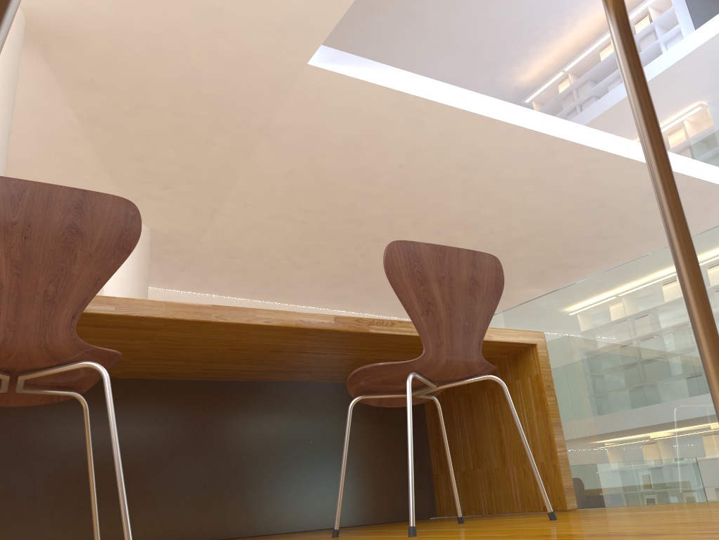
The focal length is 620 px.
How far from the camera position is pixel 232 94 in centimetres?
481

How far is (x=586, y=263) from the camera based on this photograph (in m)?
8.07

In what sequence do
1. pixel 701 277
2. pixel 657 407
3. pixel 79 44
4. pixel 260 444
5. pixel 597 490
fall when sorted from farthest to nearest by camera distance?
1. pixel 79 44
2. pixel 260 444
3. pixel 597 490
4. pixel 657 407
5. pixel 701 277

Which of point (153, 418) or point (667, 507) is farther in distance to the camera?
point (153, 418)

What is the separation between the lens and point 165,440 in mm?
2196

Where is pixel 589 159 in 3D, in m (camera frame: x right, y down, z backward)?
(2.15, -1.03, -5.82)

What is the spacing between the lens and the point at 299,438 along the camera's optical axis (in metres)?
2.44

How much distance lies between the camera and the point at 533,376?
223 centimetres

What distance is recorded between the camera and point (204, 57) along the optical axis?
441cm

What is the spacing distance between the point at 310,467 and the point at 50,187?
1.59 metres

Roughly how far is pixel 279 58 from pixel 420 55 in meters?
6.34

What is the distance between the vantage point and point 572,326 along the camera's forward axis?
2.25 m

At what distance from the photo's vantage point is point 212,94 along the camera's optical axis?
15.7 feet

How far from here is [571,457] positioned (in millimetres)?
2186

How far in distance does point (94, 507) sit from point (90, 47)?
3.70 meters

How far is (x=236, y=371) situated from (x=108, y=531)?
644mm

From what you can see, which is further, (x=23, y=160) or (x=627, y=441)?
(x=23, y=160)

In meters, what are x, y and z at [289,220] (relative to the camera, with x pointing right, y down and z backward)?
(-0.76, -0.53, -6.72)

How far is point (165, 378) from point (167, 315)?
0.74 meters

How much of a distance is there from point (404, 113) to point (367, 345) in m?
3.49

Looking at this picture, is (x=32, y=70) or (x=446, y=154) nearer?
(x=32, y=70)

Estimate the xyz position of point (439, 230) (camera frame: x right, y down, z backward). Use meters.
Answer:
(0.92, -0.45, -7.14)

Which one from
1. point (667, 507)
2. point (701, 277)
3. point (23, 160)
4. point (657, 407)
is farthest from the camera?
point (23, 160)
